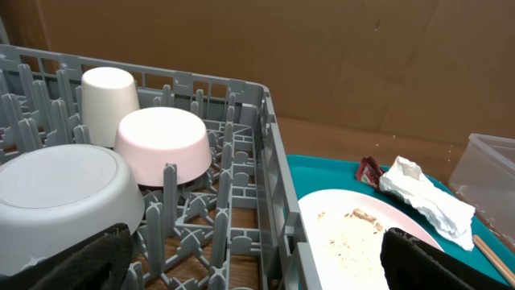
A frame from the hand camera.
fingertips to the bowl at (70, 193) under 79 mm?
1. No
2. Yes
1
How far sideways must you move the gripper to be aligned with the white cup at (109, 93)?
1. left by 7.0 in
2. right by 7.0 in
1
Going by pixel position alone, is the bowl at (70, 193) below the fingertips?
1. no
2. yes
1
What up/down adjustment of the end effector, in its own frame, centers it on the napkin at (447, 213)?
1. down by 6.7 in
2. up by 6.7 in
1
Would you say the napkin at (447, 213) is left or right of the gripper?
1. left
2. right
2
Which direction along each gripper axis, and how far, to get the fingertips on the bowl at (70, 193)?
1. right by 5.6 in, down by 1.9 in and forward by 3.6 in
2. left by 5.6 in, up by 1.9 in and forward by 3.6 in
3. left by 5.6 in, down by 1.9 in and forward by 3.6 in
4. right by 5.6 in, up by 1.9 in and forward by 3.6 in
3
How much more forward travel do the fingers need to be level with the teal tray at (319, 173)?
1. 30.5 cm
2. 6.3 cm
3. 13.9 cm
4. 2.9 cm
1
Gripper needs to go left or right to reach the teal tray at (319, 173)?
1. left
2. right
2
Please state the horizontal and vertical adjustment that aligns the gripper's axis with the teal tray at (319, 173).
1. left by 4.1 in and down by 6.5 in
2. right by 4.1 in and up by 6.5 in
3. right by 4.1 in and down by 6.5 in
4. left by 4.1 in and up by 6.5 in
3
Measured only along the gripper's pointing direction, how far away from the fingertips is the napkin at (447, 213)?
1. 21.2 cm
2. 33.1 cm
1
